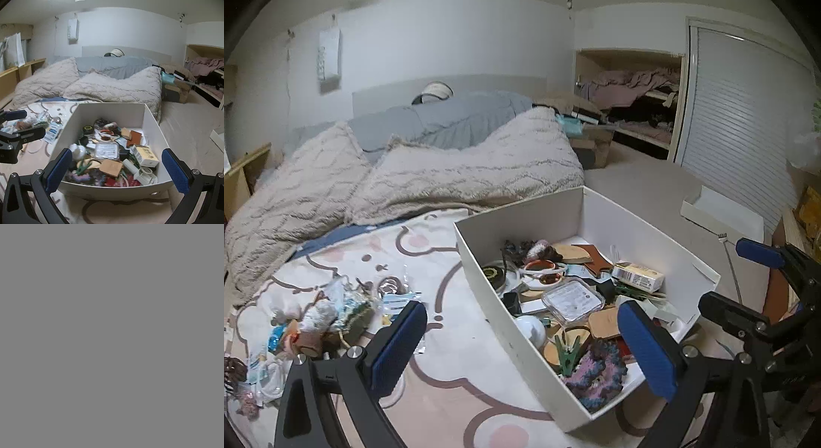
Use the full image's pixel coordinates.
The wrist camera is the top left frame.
Who's closer to the camera, the spot at (203, 127) or the yellow carton located at (145, 154)?
a. the spot at (203, 127)
b. the yellow carton located at (145, 154)
b.
Could you estimate how far the spot at (89, 149) is from the camera?
a. 16 centimeters
b. 33 centimeters
b.
closer one? the spot at (177, 132) / the spot at (143, 72)
a. the spot at (177, 132)
b. the spot at (143, 72)
a.
Could you figure out which of the spot at (199, 70) and the spot at (29, 139) is farther away?
a. the spot at (29, 139)
b. the spot at (199, 70)
b.
what's the real distance the spot at (29, 139) to the yellow carton located at (145, 154)
a. 46 centimeters
b. 25 centimeters
c. 85 centimeters
b.
For the log: distance between the spot at (199, 70) and the spot at (177, 132)?
a. 96 centimeters
b. 184 centimeters
c. 352 centimeters
a.
The spot at (165, 112) is how far from the camera?
a. 60 centimeters
b. 122 centimeters
a.
